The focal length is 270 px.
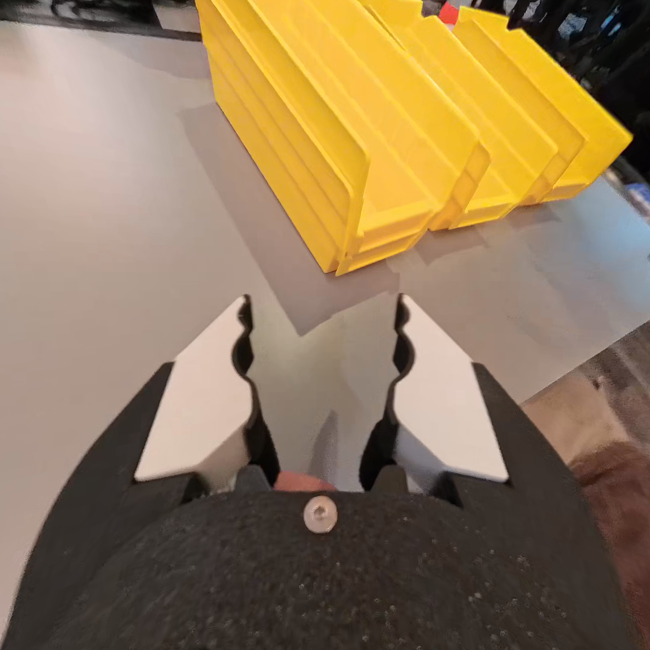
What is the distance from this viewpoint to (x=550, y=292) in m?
0.345

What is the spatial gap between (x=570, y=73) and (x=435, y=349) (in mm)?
4450

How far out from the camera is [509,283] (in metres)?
0.332

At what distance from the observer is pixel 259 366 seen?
216 millimetres

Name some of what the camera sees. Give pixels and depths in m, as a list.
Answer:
- grey table (105, 211): 0.235 m

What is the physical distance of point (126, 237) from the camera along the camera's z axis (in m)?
0.230

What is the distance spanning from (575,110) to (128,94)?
0.569m

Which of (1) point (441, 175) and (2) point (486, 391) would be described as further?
(1) point (441, 175)

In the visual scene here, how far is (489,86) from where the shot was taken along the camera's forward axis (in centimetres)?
30.9

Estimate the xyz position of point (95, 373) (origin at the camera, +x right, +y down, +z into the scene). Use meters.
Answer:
(-0.156, 0.033, 0.185)

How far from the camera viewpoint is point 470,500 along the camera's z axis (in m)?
0.056

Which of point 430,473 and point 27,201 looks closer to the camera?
point 430,473

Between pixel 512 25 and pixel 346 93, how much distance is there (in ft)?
12.864

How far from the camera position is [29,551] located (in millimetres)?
144

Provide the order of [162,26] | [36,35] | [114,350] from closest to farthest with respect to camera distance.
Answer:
1. [114,350]
2. [36,35]
3. [162,26]

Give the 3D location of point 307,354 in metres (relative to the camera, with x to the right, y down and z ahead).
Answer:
(-0.015, 0.025, 0.230)

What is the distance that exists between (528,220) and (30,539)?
0.584m

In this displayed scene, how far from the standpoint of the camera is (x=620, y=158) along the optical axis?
1216 mm
